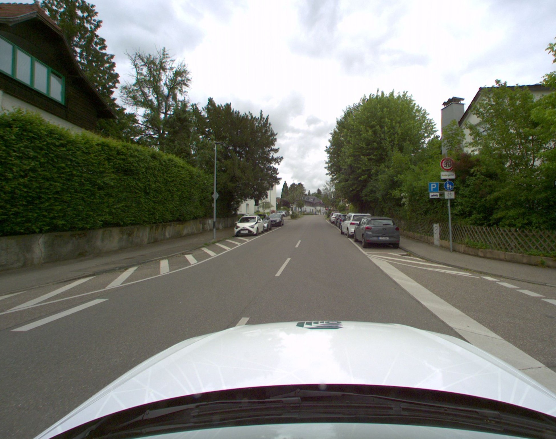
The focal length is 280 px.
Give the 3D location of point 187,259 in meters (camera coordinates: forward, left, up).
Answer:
(11.15, 3.37, -1.50)

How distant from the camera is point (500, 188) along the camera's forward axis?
30.5 feet

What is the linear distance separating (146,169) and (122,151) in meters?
1.55

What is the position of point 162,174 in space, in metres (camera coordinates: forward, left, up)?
(15.46, 5.92, 2.36)

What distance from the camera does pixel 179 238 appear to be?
18.5 meters

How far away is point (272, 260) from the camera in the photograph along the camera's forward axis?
391 inches

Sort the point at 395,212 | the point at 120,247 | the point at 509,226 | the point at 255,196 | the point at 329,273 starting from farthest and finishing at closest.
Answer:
1. the point at 255,196
2. the point at 395,212
3. the point at 120,247
4. the point at 509,226
5. the point at 329,273

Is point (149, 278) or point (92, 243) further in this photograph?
point (92, 243)

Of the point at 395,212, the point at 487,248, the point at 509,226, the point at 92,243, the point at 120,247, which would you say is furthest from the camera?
the point at 395,212

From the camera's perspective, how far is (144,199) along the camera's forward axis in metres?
14.3

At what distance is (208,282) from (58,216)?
6545mm

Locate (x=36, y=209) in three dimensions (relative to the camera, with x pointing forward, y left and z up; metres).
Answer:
(9.82, 7.46, 0.31)

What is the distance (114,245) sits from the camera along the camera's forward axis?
13.2m

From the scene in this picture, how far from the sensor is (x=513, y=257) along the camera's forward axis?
8139mm

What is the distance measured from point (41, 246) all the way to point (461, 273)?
13156 mm

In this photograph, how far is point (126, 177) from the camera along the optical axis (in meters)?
12.9

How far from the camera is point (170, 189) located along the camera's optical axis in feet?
53.5

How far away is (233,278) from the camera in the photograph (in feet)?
24.4

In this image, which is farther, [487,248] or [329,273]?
[487,248]

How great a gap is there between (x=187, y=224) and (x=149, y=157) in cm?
612

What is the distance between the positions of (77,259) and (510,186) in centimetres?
1587

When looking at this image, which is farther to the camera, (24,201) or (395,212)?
(395,212)

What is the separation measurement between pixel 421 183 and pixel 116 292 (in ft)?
44.4
